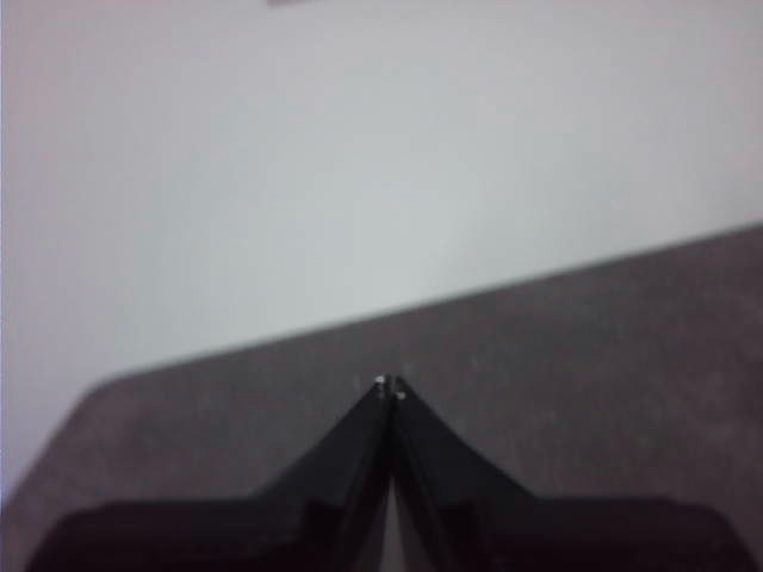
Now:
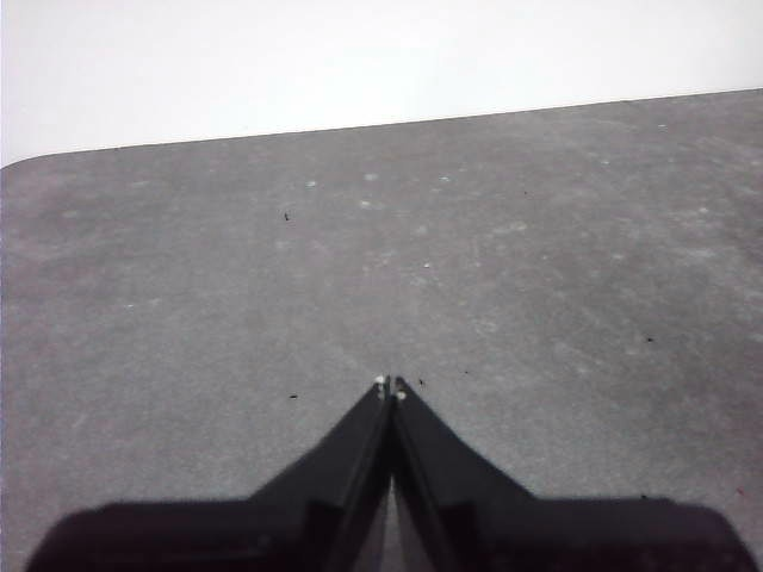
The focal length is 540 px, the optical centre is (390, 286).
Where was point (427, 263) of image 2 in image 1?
hidden
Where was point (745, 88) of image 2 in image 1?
[741, 226]
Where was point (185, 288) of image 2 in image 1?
hidden
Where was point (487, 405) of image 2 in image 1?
out of view
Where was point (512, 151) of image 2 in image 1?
[532, 327]
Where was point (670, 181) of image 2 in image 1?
[683, 348]
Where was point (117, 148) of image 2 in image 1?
[183, 363]
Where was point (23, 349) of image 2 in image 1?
out of view
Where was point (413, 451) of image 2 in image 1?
on the gripper
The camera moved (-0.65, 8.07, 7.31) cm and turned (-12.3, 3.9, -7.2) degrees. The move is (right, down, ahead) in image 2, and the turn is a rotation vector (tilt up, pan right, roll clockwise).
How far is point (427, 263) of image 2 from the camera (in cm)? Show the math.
Match in image 1: hidden, so can't triangulate
Depth ~ 43.1 cm
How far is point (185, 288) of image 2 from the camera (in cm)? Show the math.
Match in image 1: hidden, so can't triangulate
Depth ~ 41.2 cm
